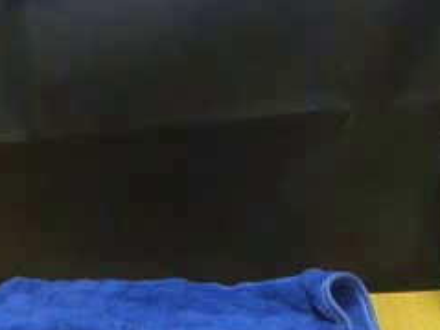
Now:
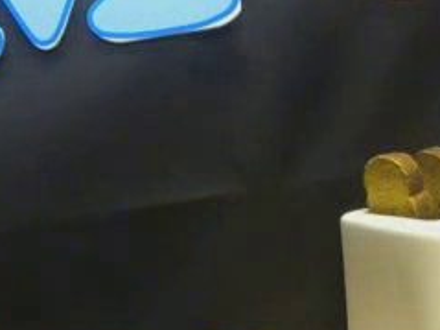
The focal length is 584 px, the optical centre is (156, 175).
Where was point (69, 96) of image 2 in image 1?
[168, 1]
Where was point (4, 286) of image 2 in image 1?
[91, 201]
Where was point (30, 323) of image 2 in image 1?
[115, 241]
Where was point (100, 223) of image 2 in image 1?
[196, 138]
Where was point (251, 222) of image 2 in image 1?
[356, 145]
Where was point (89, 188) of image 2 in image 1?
[186, 101]
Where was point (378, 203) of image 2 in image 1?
out of view
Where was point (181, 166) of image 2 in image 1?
[285, 81]
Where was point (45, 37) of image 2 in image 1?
out of view
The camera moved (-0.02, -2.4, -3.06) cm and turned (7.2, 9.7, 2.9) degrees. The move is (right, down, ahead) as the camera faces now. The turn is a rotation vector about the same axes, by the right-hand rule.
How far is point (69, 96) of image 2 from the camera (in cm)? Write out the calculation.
Same point in image 1: (168, 1)
Lens distortion: too large to triangulate
Depth ≈ 55.5 cm
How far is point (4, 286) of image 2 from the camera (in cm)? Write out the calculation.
Same point in image 1: (91, 201)
Lens distortion: too large to triangulate
Depth ≈ 56.6 cm
